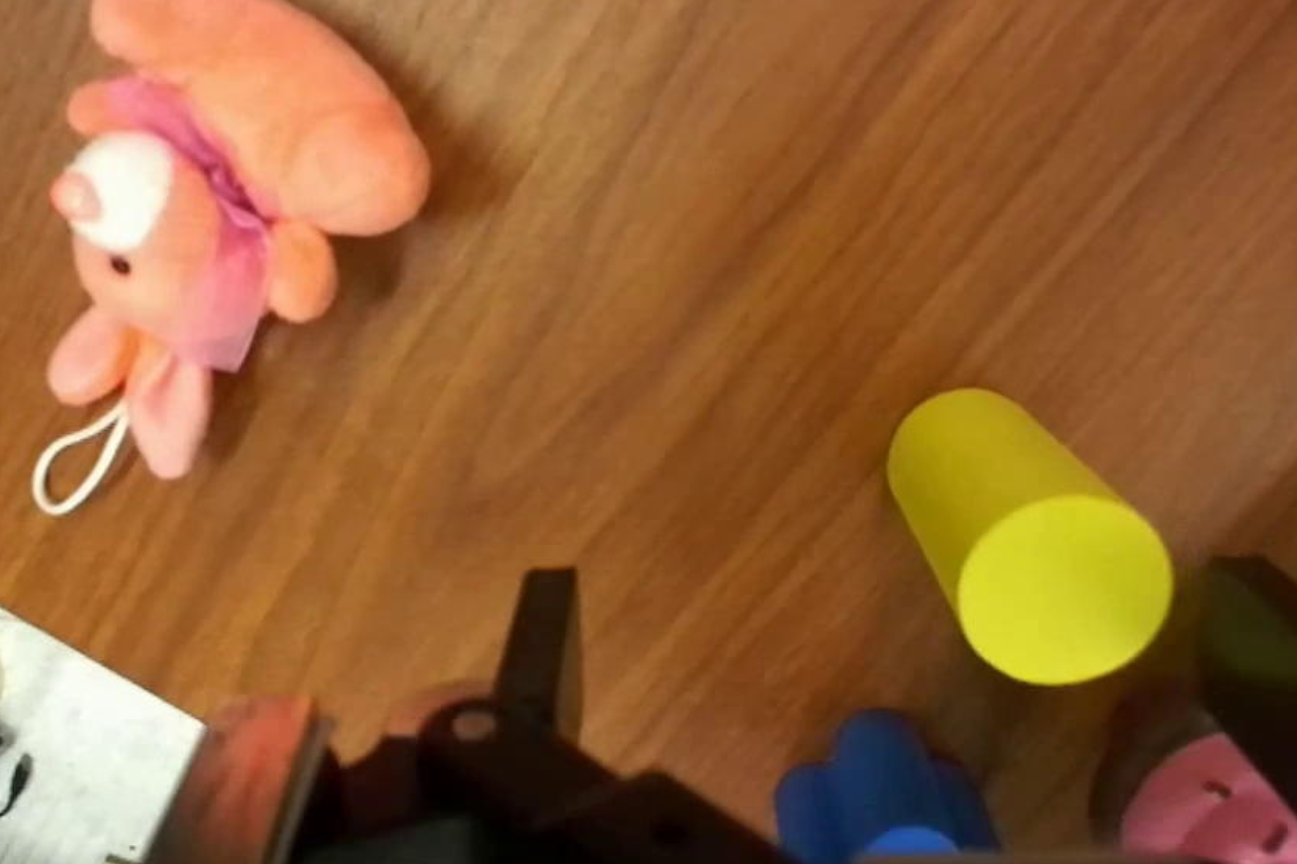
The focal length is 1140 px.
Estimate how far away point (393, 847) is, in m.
0.110
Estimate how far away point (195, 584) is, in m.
0.234
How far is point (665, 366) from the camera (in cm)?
21.7
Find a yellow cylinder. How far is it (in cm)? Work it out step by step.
Pixel: (1045, 554)
Opposite edges: (954, 609), (1086, 466)
Apparent size = sqrt((1086 - 954)^2 + (609 - 466)^2) = 195 px
Real size: about 2.8 cm
Depth = focal length * real size / apparent size = 1140 * 2.8 / 195 = 16.4 cm
